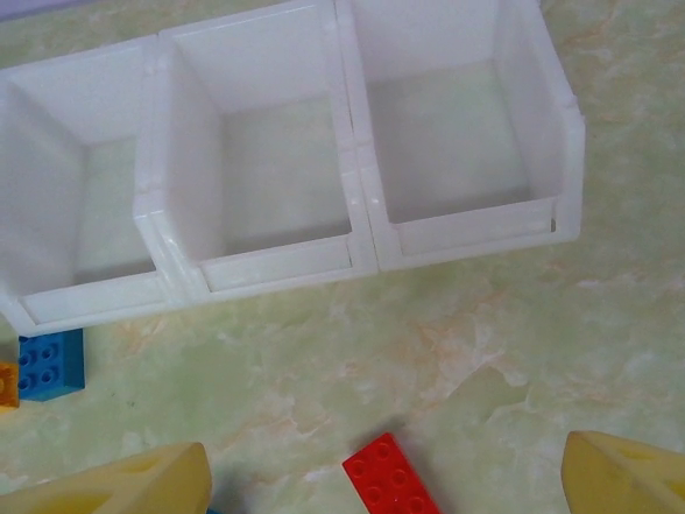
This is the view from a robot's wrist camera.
Sorting the blue brick seen at (x=50, y=365) and the red two-by-four brick seen at (x=399, y=491) by pixel x in descending order, which comes first, the red two-by-four brick seen at (x=399, y=491) or the blue brick seen at (x=50, y=365)?
The red two-by-four brick.
Is it true or false that the blue brick seen at (x=50, y=365) lies on the side of the red two-by-four brick seen at (x=399, y=491) opposite the left?
False.
